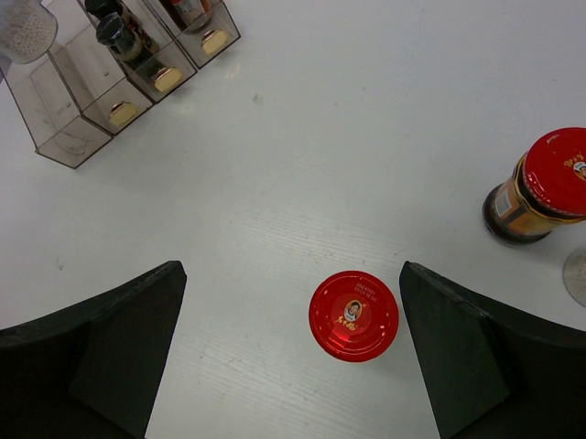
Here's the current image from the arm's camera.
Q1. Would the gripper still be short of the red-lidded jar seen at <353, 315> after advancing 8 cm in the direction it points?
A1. Nope.

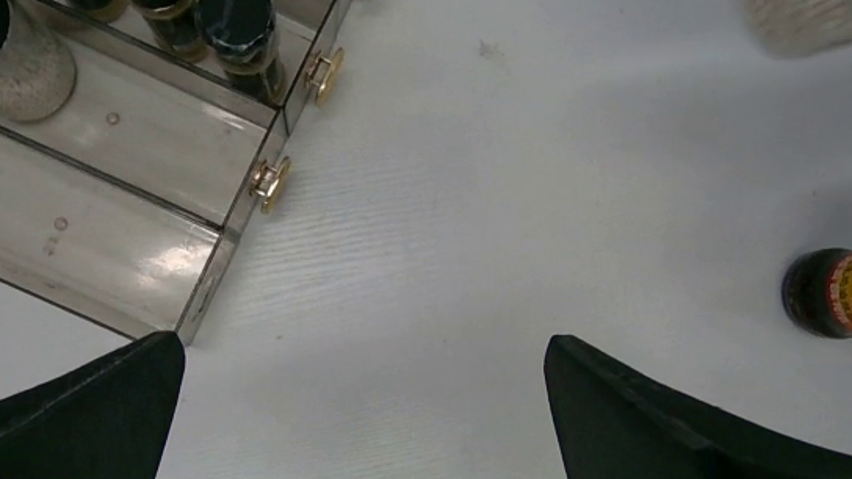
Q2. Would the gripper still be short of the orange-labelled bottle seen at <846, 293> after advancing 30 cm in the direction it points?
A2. Nope.

